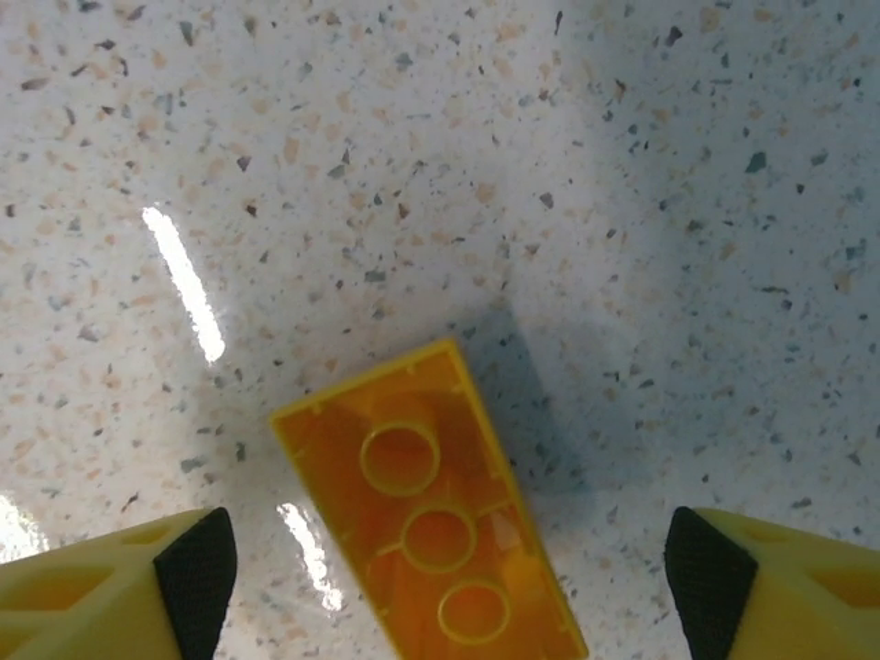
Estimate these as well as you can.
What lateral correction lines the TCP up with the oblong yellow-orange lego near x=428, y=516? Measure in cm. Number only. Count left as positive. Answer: 0.4
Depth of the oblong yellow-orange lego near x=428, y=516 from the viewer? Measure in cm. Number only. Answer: 9.2
